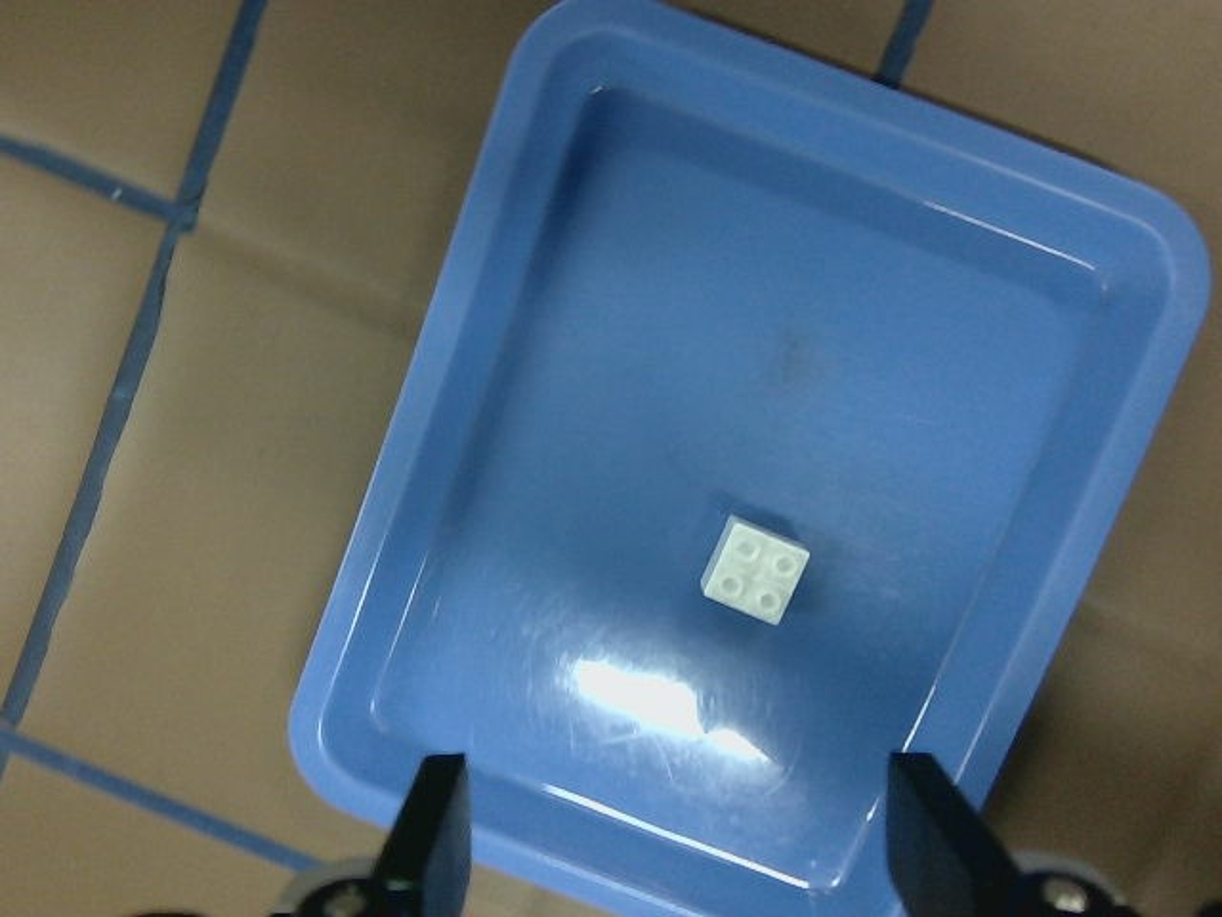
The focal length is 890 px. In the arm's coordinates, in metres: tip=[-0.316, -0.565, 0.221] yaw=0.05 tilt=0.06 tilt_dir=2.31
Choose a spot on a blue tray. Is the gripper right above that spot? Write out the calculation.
Blue tray: at (760, 287)
Spot straight below the gripper: (668, 559)
Offset right in the picture ≈ 0.040 m
Offset up in the picture ≈ 0.114 m
Picture right, in the arm's axes = (cos(yaw), sin(yaw)) = (cos(0.05), sin(0.05)) = (0.999, 0.050)
Picture up, in the arm's axes = (-sin(yaw), cos(yaw)) = (-0.050, 0.999)
Move = offset right × picture right + offset up × picture up = 0.040 × (0.999, 0.050) + 0.114 × (-0.050, 0.999) = (0.034, 0.116) m
Goal = tip + move = (-0.316, -0.565) + (0.034, 0.116) = (-0.282, -0.449) m
Distance to move = √(0.034² + 0.116²) = 0.121 m
Lined up (within 0.02 m)? 0.121 ≥ 0.02, so no
